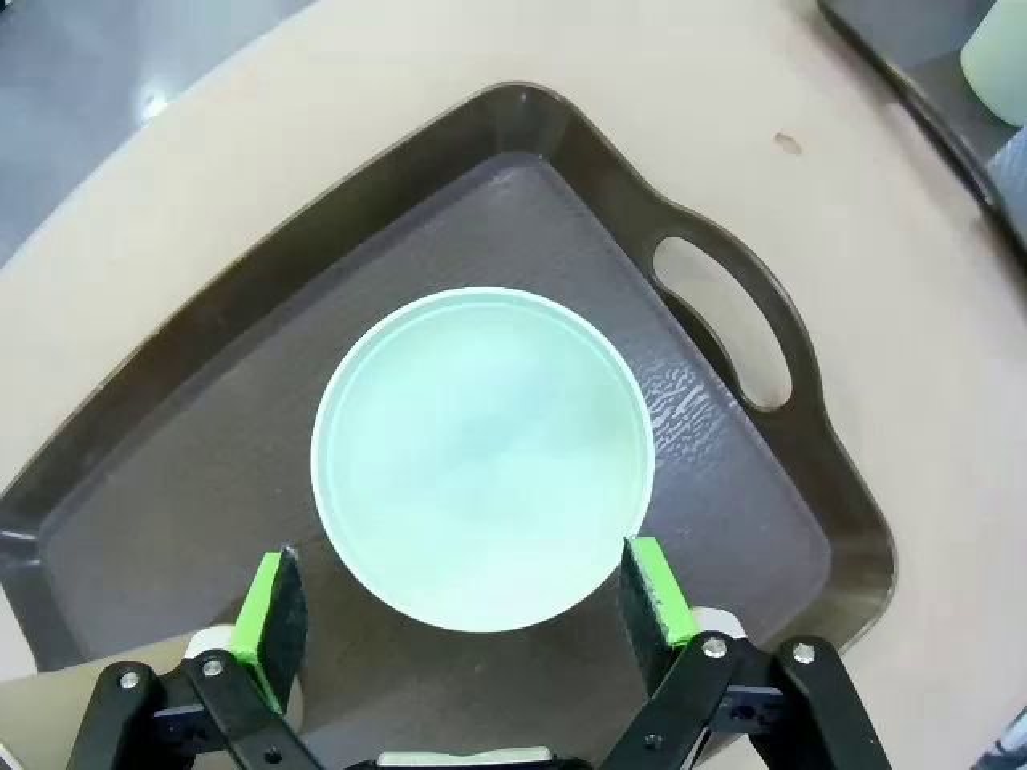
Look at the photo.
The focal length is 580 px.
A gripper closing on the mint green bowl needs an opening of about 113 mm.
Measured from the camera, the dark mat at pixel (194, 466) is 250 mm away.
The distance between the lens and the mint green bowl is 196 mm.
